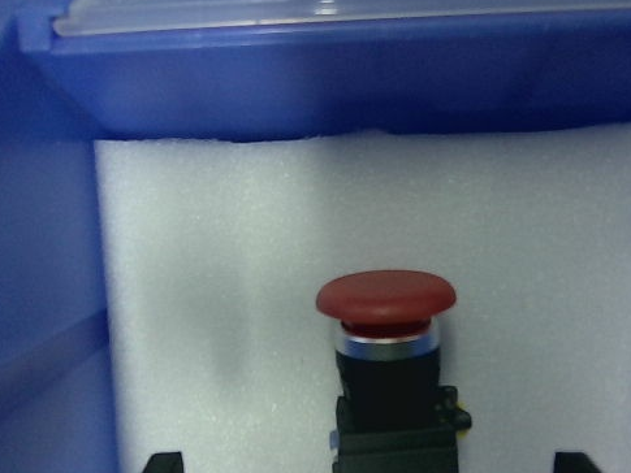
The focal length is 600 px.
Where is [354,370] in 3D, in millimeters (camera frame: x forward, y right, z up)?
(173, 11, -39)

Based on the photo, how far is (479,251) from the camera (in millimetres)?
190

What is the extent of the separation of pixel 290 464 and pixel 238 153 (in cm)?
10.3

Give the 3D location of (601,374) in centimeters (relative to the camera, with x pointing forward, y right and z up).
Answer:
(19.2, 9.3, -4.5)

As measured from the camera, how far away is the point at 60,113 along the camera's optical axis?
0.174 m

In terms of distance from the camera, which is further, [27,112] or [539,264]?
[539,264]

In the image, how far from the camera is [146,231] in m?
0.194

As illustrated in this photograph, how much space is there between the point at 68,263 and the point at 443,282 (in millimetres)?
111

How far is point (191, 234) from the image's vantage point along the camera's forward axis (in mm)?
194

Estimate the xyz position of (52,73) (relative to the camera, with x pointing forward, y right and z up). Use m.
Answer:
(0.163, -0.070, 0.044)

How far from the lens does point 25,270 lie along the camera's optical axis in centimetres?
16.3

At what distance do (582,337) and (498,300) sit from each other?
0.097 ft

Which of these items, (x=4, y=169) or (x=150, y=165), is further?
(x=150, y=165)

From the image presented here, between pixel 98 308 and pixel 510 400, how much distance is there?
137 mm

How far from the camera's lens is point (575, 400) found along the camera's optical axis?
0.633ft

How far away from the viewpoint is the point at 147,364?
0.198 m

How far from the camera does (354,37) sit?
0.489 feet

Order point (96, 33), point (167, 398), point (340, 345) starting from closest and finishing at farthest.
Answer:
point (96, 33) < point (340, 345) < point (167, 398)

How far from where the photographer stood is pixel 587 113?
0.182 meters

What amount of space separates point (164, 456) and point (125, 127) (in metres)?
0.101

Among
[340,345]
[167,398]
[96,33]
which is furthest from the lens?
[167,398]

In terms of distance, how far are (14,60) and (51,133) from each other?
2.3 cm
